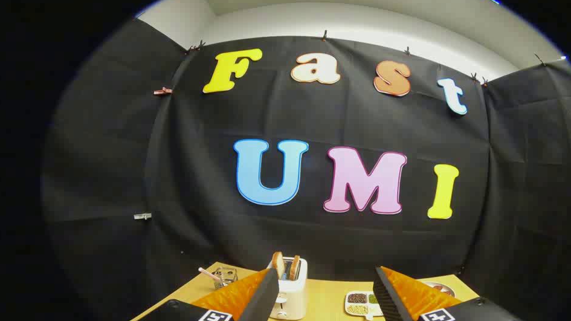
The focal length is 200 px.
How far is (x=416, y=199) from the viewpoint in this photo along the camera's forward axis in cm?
72.2

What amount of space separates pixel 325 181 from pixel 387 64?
31.09 inches

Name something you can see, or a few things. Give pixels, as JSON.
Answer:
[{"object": "plate", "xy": [442, 289]}]

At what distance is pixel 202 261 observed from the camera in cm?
78.0

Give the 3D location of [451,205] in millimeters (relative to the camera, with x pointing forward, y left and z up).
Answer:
(693, -805, -229)

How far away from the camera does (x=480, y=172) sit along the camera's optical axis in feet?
2.287

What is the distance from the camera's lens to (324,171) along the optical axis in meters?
0.783

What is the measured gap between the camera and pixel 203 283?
1.853ft

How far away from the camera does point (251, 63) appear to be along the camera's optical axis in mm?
909

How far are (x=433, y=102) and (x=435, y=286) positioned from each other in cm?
102.2

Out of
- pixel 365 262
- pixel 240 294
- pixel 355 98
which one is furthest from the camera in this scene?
pixel 355 98

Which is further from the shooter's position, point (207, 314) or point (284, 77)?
point (284, 77)

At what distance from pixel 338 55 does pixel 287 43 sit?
29.0cm

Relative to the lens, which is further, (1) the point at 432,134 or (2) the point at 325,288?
(1) the point at 432,134

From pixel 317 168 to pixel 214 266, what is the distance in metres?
0.679

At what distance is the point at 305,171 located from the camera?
791mm

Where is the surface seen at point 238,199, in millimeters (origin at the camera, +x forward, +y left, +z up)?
(800, 199, -179)

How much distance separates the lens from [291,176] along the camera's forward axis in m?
0.793
